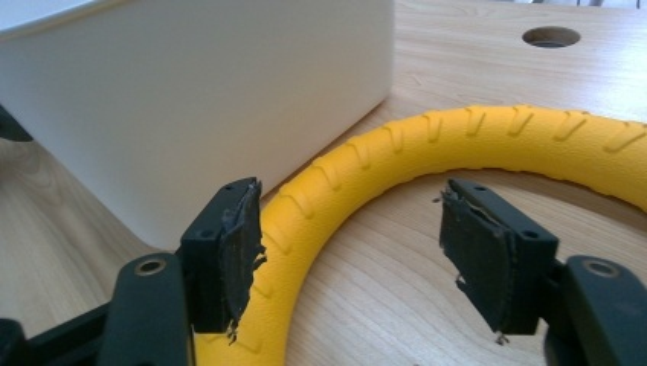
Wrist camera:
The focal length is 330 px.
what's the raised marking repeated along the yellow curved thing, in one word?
ridges
Estimate depth: point x=240, y=38.
Approximately 16.9 centimeters.
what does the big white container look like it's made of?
smooth white plastic
Estimate the distance between the camera and the bin at pixel x=189, y=99.
Approximately 16.4 centimeters.
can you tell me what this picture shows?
a black two-fingered gripper is over a light wood-look table with a curved yellow ring-like object and a white bin on it.
